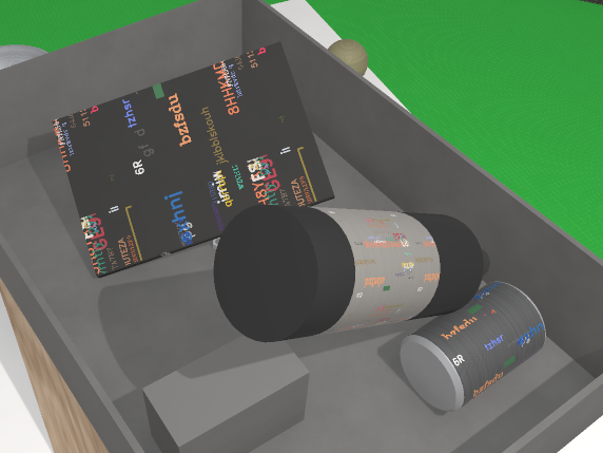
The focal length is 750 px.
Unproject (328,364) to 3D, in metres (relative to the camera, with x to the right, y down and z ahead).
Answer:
(0.025, 0.127, 0.682)

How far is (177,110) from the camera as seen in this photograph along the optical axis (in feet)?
2.46

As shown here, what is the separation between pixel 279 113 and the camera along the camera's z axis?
2.443 feet

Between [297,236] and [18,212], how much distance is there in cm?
44.7

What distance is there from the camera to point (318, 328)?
47.9 cm

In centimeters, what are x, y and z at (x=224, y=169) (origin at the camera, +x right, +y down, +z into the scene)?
(-7.7, -5.6, 73.7)

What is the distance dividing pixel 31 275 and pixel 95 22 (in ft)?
7.02

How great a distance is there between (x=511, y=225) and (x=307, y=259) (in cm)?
30.6

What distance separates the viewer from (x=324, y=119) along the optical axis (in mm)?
872

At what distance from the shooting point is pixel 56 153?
854 mm

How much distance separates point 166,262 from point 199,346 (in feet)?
0.36

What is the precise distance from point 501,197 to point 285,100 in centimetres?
22.9

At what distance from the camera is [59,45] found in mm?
2560

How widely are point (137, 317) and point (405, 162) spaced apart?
0.32 m

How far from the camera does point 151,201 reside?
0.73 metres

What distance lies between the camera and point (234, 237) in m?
0.49

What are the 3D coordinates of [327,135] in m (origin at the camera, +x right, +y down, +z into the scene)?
(0.030, -0.106, 0.881)

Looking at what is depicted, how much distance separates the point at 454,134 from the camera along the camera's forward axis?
2.35 m
